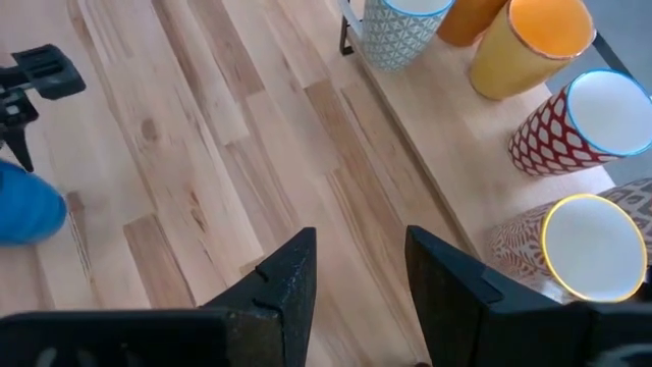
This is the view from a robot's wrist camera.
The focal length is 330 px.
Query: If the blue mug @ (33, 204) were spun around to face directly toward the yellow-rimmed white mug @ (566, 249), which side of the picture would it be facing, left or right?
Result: Right
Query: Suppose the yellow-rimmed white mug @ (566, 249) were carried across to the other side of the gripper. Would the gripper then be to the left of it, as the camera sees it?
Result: No
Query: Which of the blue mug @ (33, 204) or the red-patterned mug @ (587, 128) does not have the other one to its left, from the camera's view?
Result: The blue mug
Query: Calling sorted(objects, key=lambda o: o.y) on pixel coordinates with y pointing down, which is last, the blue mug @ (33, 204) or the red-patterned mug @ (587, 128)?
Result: The blue mug
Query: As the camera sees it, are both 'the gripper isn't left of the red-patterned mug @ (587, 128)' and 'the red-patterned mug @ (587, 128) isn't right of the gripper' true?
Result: No
